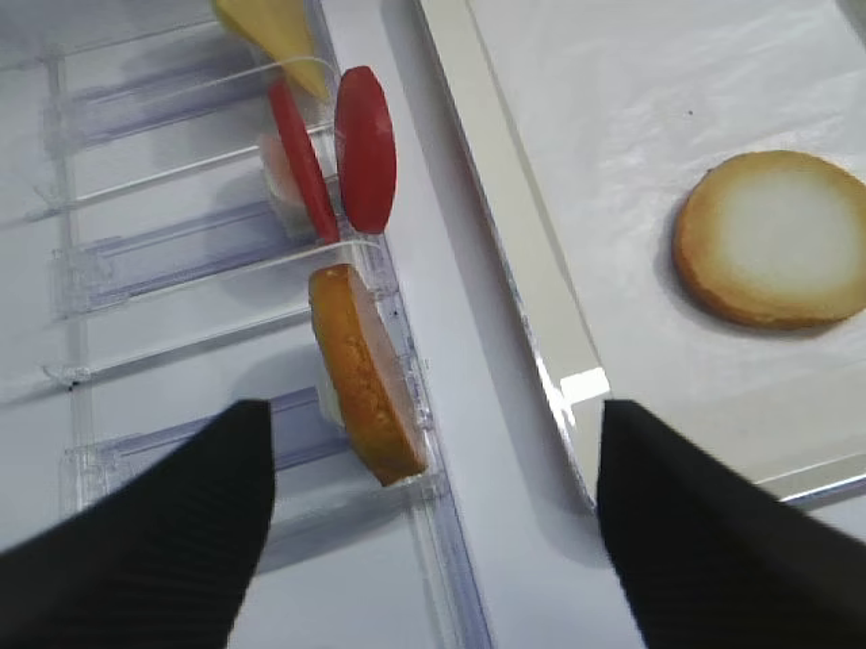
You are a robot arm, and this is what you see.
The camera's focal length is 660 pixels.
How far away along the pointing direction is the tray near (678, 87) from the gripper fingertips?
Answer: 29.0 cm.
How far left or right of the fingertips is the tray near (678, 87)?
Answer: 14.0 cm to the right.
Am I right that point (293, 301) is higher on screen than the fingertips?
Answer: Yes.
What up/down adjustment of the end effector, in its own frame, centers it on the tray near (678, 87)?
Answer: 4.1 cm up.
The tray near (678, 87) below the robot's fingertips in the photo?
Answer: No.
